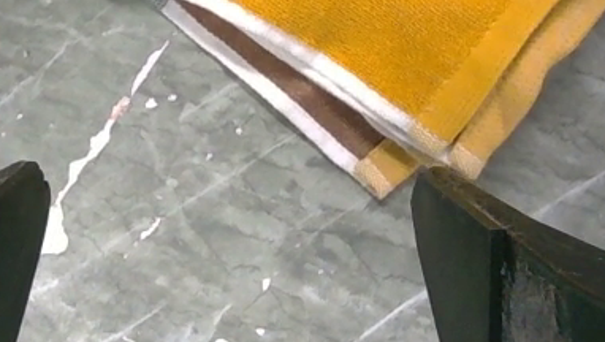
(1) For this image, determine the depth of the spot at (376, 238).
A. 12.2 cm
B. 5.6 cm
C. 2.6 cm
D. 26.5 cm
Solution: D
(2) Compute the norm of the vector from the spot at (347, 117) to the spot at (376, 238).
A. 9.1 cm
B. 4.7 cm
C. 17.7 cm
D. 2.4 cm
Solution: B
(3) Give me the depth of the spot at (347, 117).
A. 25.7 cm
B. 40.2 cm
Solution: A
